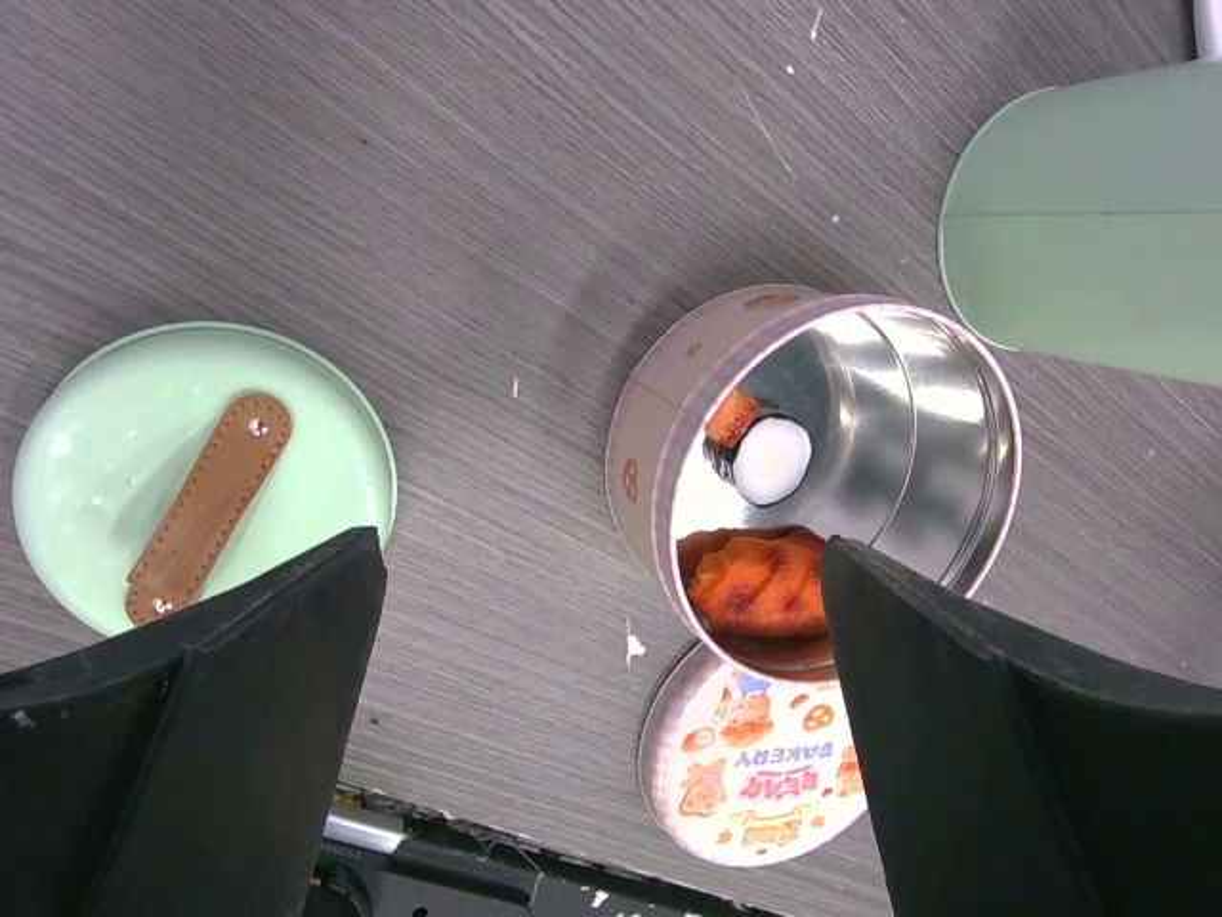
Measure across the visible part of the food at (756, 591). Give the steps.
Physical size ≈ 3.7 cm
Edges: (755, 536), (757, 634)
Apparent size = √((757 - 755)² + (634 - 536)²) = 98 px
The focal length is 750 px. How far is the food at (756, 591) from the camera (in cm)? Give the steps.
Distance = focal length × physical size / apparent size = 750 × 3.7 / 98 = 28.3 cm
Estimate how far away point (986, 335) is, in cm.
31.7
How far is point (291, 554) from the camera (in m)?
0.237
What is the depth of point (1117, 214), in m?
0.232
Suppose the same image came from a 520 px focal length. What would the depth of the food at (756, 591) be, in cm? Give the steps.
Distance = focal length × physical size / apparent size = 520 × 3.7 / 98 = 19.6 cm
